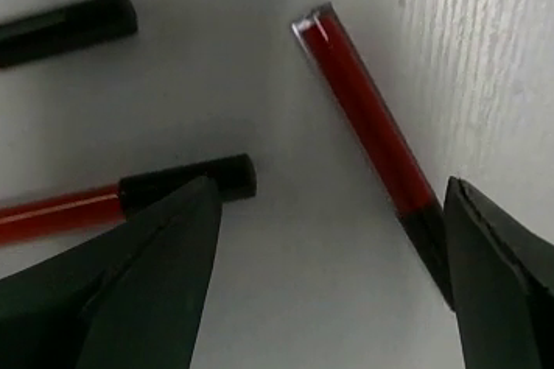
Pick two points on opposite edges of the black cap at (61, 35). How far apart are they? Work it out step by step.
Actual span ≈ 1.2 cm
Edges: (54, 7), (66, 51)
Span in pixels = √((66 - 54)² + (51 - 7)²) = 46 px
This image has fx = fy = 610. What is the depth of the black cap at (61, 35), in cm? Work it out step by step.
Distance from the camera = focal length × actual span / span in pixels = 610 × 1.2 / 46 = 15.9 cm
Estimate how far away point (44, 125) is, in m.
0.18
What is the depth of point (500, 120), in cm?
18.5
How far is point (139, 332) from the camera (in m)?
0.10
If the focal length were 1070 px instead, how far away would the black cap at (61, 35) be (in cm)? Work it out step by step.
Distance from the camera = focal length × actual span / span in pixels = 1070 × 1.2 / 46 = 27.9 cm
